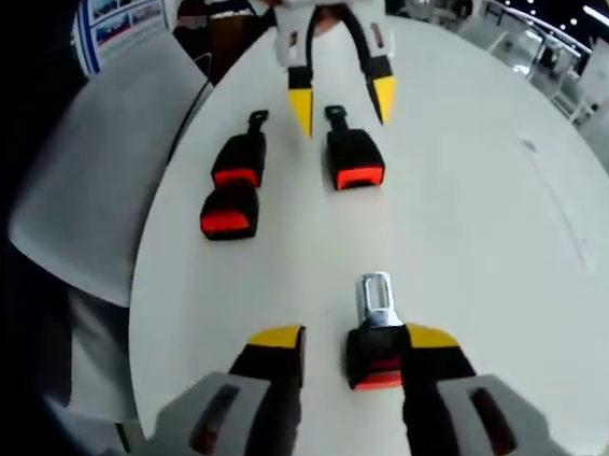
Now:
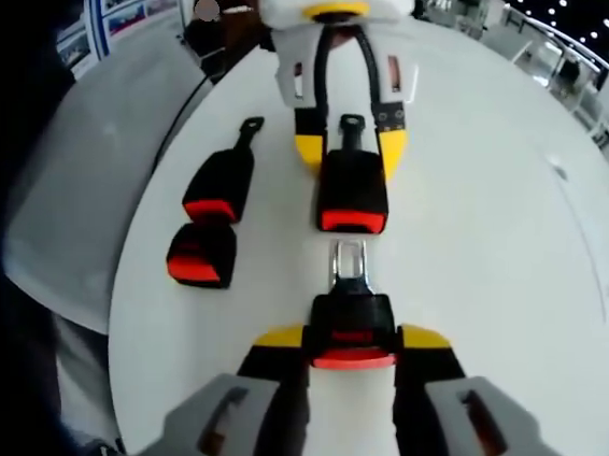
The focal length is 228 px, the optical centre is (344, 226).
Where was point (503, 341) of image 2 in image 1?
[487, 273]
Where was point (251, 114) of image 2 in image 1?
[256, 108]
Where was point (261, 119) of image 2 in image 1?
[266, 112]
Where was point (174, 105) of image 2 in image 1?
[182, 103]
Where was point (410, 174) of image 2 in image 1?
[394, 147]
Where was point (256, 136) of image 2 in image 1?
[264, 124]
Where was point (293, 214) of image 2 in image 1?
[303, 179]
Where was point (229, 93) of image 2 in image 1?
[231, 91]
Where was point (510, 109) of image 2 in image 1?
[484, 92]
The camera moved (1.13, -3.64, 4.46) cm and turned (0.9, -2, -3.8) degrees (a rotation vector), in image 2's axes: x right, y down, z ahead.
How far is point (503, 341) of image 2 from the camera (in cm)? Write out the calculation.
Match in image 1: (487, 273)
Lens distortion: too large to triangulate
Depth ≈ 13.4 cm
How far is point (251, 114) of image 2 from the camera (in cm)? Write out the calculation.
Match in image 1: (256, 108)
Lens distortion: too large to triangulate
Depth ≈ 25.8 cm
